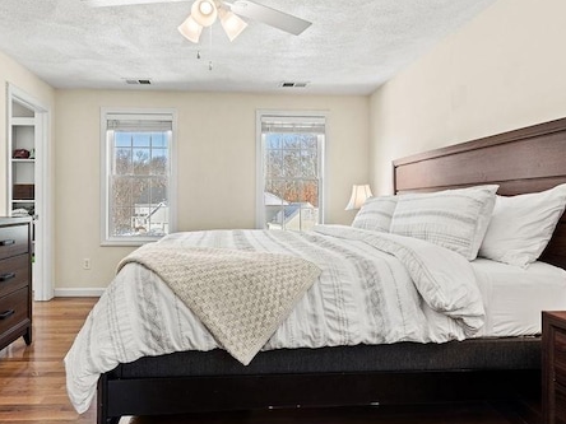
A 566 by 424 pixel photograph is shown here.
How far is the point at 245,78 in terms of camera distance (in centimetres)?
441

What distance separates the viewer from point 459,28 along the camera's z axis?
10.6 feet

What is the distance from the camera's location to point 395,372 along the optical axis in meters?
1.92

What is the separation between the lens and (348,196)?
5.22m

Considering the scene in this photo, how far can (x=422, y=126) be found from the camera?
3.86 m

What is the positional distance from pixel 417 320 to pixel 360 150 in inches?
139

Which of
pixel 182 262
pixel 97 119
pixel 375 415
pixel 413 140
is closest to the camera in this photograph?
pixel 182 262

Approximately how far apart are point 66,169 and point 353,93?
11.0 ft

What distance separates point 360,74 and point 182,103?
6.41ft

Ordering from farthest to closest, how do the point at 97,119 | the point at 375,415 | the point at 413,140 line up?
the point at 97,119, the point at 413,140, the point at 375,415

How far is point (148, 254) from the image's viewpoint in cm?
192

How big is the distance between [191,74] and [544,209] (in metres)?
3.25

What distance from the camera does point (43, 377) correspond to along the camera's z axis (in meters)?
2.54

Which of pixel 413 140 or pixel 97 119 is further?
pixel 97 119

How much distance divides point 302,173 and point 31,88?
9.79 ft

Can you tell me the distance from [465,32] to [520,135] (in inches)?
41.6

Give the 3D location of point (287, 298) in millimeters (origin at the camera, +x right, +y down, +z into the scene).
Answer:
(14, 345, 1777)

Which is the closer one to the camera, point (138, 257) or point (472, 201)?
point (138, 257)

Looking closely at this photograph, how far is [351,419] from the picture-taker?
7.12 ft

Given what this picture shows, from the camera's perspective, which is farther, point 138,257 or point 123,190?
point 123,190

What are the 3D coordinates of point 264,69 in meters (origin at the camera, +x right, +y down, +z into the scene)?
(-0.18, -1.34, 4.13)

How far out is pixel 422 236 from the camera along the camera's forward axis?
2.53 m

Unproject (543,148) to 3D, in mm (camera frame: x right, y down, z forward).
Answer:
(1318, -326, 2381)
